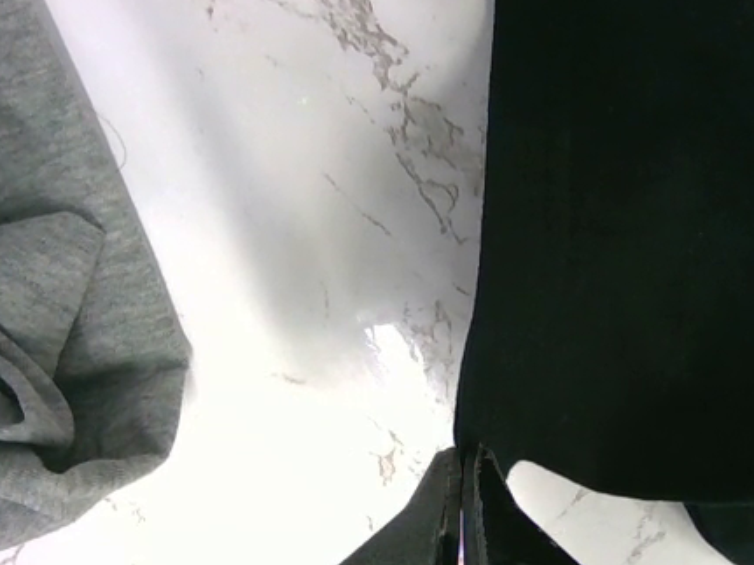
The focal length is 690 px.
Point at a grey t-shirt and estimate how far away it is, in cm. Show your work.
Pixel: (23, 291)
Opposite edges: (45, 6), (45, 532)
Size in the image = 532 - 6 = 526 px
True size ~ 11.5 cm
Depth = focal length * true size / size in the image = 690 * 11.5 / 526 = 15.1 cm
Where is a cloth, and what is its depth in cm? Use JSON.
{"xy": [740, 221], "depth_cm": 18.0}
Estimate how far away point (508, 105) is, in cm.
16.2
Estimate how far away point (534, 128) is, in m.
0.166
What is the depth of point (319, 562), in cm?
22.0
